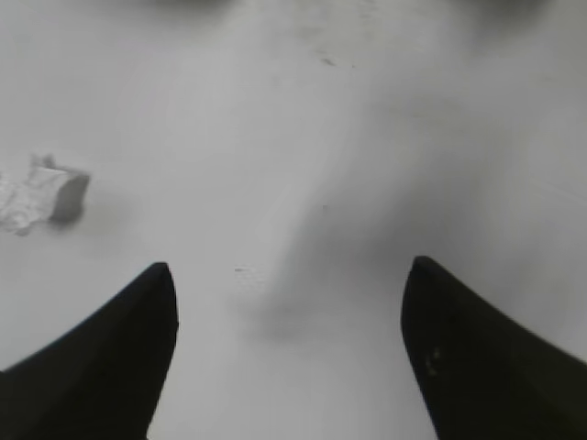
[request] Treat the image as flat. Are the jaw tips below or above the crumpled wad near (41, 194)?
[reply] Below.
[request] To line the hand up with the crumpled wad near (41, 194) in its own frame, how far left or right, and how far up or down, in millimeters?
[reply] 135 mm left and 26 mm down.
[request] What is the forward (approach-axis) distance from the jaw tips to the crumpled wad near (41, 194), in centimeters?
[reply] 13.4 cm.
